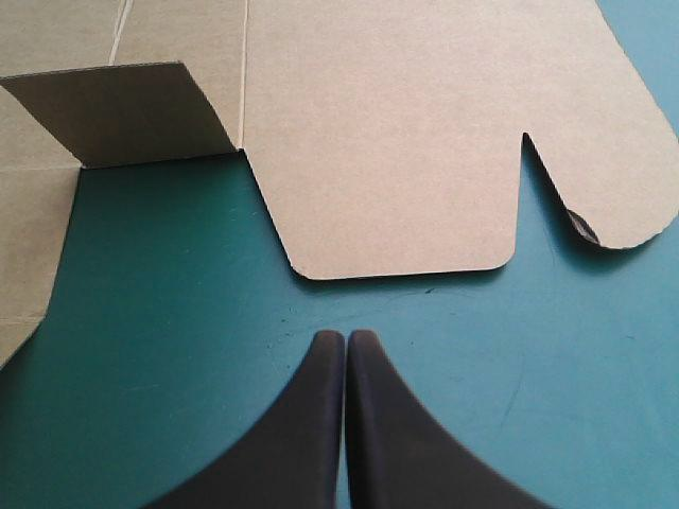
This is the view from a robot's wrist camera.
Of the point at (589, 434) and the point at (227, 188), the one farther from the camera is the point at (227, 188).
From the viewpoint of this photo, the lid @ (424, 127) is 34.8 cm away.
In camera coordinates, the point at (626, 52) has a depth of 39.6 cm.
